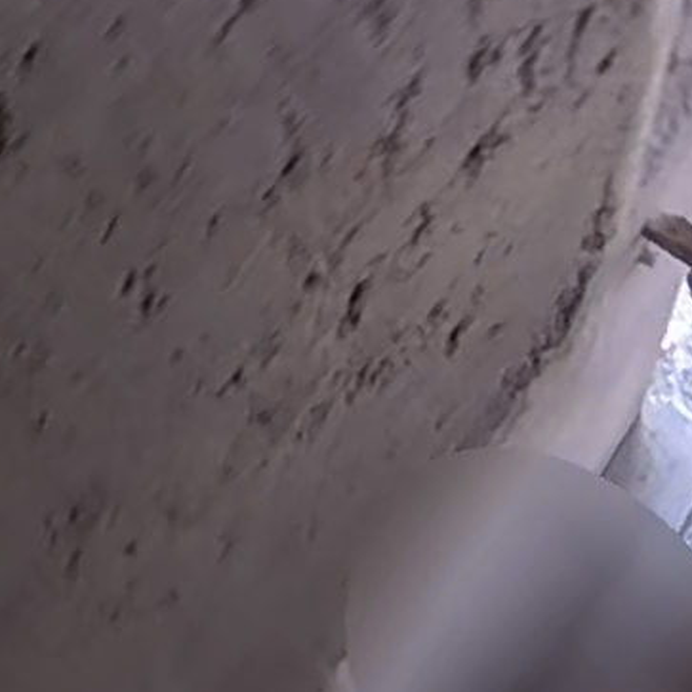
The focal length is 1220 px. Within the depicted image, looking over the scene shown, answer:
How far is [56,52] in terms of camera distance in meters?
0.35

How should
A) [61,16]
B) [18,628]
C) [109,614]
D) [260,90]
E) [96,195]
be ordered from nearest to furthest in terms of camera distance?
[61,16] < [96,195] < [260,90] < [18,628] < [109,614]

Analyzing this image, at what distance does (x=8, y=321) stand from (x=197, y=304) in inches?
4.93

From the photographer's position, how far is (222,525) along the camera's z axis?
0.73 m

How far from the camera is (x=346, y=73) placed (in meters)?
0.51

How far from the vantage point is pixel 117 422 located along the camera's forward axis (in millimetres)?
533

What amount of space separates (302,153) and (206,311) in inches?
3.17

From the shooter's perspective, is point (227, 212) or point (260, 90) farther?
point (227, 212)

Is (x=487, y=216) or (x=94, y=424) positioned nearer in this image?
(x=94, y=424)

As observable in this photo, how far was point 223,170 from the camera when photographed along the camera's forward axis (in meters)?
0.48

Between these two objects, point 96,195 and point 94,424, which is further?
point 94,424

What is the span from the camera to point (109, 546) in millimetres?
604

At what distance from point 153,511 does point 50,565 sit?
85 millimetres

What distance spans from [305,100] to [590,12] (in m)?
0.35

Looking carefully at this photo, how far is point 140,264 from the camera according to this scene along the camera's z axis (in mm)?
467

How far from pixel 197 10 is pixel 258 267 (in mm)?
188

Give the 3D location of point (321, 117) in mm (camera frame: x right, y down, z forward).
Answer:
(-11, -99, 522)

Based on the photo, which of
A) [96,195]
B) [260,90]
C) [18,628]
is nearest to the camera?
[96,195]

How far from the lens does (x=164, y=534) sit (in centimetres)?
66.8

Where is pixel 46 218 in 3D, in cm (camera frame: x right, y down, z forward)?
(-9.4, -4.1, 39.6)

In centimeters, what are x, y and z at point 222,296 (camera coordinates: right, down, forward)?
(-5.4, -2.3, 54.8)

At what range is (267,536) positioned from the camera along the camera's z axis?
844 millimetres

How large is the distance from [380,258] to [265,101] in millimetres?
247
